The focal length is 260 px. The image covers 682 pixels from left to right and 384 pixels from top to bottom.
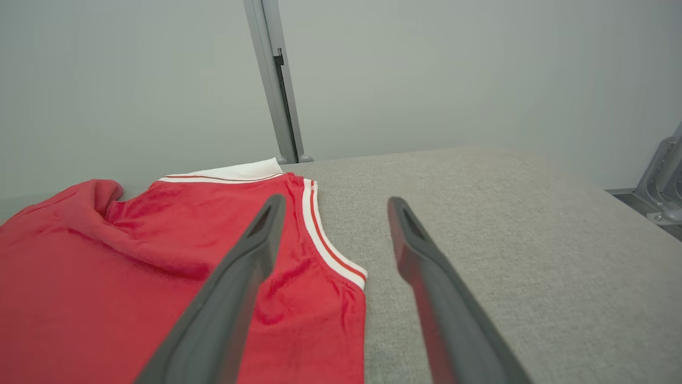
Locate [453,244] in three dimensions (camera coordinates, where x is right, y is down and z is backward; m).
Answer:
(0.098, 0.047, -0.224)

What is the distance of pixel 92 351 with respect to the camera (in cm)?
16.1

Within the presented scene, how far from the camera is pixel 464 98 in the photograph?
0.607 metres

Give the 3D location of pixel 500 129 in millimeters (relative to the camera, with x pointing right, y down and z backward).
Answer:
(400, -151, -645)

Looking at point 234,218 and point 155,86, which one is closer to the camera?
point 234,218

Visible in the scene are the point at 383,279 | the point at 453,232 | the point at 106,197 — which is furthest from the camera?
the point at 106,197

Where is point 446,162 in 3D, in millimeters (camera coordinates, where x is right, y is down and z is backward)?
(147, -38, -357)

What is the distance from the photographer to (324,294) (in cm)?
18.4

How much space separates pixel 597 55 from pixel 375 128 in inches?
20.16

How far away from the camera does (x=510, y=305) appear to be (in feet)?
0.563

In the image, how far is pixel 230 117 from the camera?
2.069 feet

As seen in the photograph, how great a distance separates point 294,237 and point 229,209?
0.085 meters

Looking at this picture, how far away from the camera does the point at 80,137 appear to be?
0.653 metres

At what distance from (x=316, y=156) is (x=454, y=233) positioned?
50.2cm

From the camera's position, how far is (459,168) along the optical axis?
0.339 m

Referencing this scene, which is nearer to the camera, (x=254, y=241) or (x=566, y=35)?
(x=254, y=241)

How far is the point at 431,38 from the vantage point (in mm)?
539

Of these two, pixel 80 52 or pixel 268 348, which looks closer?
pixel 268 348

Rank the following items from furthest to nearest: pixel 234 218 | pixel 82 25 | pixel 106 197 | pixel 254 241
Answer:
pixel 82 25 > pixel 106 197 > pixel 234 218 > pixel 254 241

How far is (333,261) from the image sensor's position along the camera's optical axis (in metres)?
0.209

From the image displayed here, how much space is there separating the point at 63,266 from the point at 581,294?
0.416m

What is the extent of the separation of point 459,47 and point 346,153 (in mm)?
344

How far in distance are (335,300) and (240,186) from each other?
0.199 metres
